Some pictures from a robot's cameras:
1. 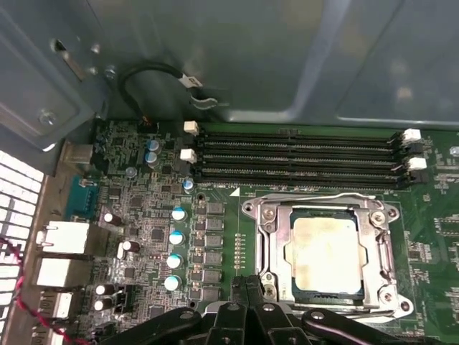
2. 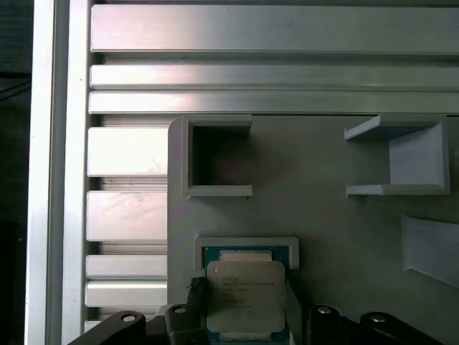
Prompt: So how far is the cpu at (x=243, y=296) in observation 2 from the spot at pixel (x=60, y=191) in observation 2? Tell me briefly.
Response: Roughly 12.9 cm.

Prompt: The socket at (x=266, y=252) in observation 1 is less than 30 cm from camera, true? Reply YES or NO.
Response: YES

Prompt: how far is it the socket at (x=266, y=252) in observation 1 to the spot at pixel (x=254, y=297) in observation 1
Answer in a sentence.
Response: The distance is about 4.9 cm.

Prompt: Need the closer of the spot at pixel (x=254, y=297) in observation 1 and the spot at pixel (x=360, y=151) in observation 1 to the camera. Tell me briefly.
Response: The spot at pixel (x=254, y=297) in observation 1, I think.

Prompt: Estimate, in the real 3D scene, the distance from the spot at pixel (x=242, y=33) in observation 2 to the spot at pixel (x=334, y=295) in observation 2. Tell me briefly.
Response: Around 17.2 cm, point to point.

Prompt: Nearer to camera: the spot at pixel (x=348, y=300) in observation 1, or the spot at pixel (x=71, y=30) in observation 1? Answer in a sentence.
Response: The spot at pixel (x=71, y=30) in observation 1 is the nearer one.

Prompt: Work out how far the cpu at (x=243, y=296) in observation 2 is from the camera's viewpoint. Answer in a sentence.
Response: The camera is 15.0 cm from the cpu at (x=243, y=296) in observation 2.

